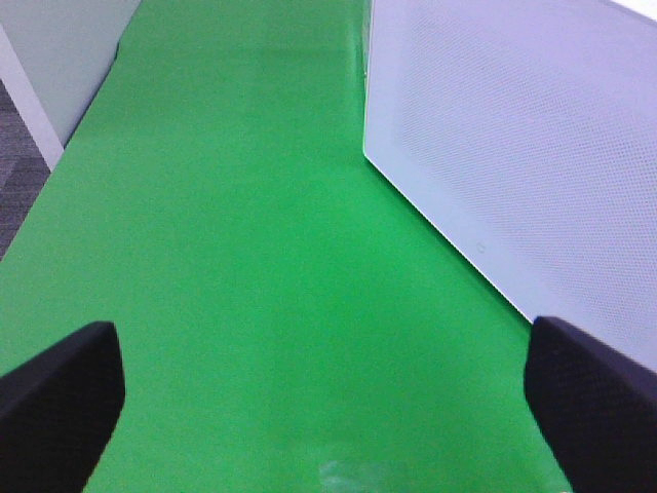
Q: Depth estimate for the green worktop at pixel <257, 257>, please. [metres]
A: Around 0.453 m
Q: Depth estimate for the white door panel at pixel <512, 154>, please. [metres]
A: Around 0.343 m
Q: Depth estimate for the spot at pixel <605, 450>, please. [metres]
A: Around 0.093 m
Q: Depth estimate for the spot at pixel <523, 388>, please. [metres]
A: Around 0.363 m
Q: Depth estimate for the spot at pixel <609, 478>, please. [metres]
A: Around 0.092 m
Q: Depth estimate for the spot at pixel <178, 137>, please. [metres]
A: Around 0.575 m
